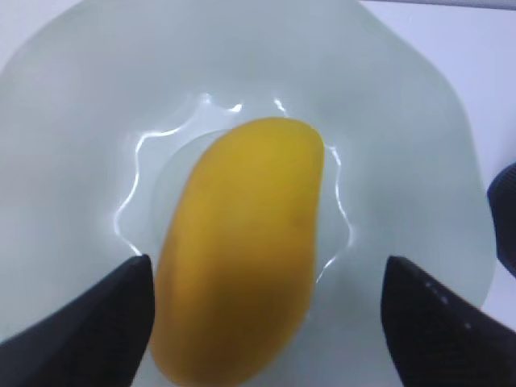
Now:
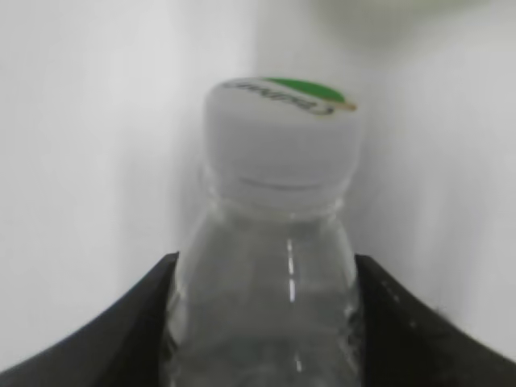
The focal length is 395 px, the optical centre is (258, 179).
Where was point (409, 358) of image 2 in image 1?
on the gripper
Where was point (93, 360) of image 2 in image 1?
on the gripper
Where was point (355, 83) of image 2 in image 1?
out of view
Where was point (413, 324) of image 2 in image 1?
on the gripper
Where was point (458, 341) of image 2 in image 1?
on the gripper
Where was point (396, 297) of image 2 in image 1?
on the gripper
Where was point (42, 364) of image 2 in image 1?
on the gripper
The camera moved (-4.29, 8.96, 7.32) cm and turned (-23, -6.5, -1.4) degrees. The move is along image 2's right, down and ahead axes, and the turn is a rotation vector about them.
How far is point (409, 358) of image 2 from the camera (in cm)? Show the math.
In image 1: it moves with the camera, so can't triangulate
Depth by eye: about 7.5 cm
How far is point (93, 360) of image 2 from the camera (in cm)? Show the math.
In image 1: it moves with the camera, so can't triangulate
Depth by eye: about 6.8 cm
